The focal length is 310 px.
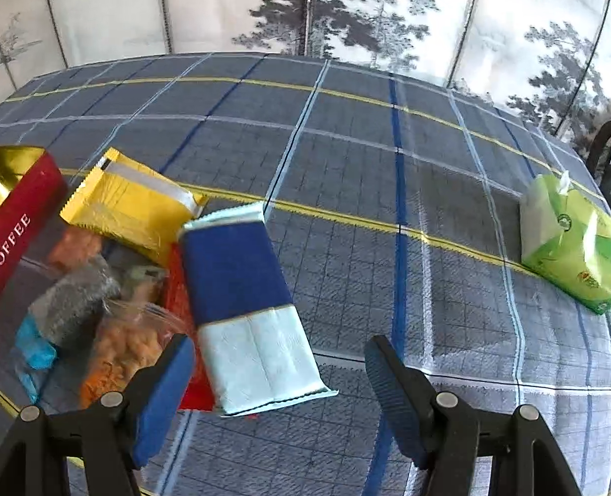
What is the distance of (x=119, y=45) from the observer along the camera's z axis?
788mm

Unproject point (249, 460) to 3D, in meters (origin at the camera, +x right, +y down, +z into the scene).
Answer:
(-0.027, 0.110, 0.128)

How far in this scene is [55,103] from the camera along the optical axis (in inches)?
13.58

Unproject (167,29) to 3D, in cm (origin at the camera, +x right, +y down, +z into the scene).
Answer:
(-45.4, -76.4, 77.4)

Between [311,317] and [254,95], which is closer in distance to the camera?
[311,317]

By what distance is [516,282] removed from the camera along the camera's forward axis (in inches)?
8.33

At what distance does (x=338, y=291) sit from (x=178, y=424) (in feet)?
0.412

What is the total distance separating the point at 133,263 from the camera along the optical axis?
0.619 feet

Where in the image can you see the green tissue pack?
(575,250)

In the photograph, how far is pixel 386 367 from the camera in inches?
3.59

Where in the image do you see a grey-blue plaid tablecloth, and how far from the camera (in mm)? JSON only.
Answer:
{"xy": [384, 136], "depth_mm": 306}

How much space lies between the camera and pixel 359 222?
229 mm

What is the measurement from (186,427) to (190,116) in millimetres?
304

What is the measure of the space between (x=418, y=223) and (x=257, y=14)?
87.0cm

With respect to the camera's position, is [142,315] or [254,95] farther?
[254,95]

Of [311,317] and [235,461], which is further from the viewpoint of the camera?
[311,317]

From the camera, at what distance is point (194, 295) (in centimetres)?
15.0

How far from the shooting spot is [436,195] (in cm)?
25.8

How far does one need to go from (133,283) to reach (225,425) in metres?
0.103
